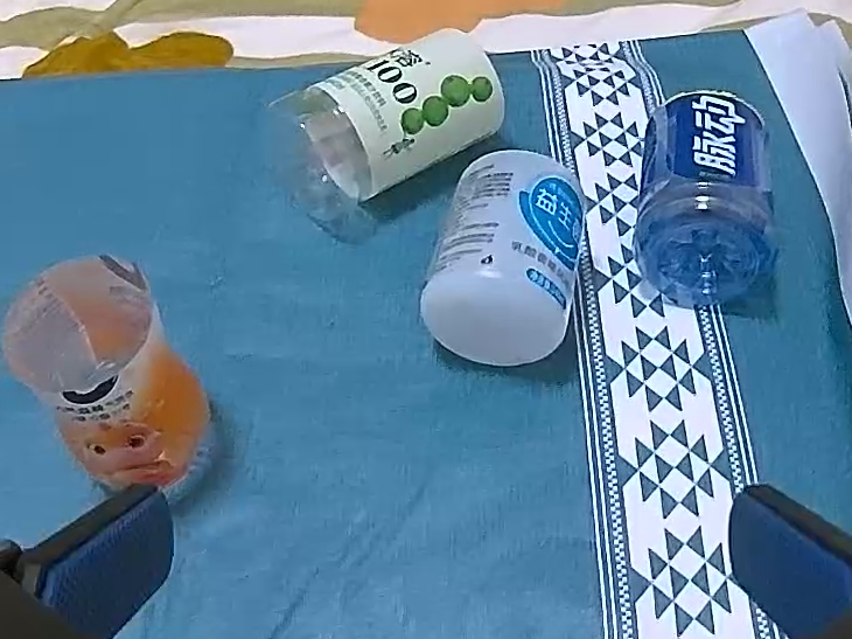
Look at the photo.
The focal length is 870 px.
Question: In a frame centered on the blue bottle at (706, 202) with image x pointing right, is the x coordinate of the white bottle at (498, 292) negative or positive?
Answer: negative

Question: Listing them right to left as the camera sees them, which should I name first, the blue bottle at (706, 202) or the white bottle at (498, 292)?
Answer: the blue bottle

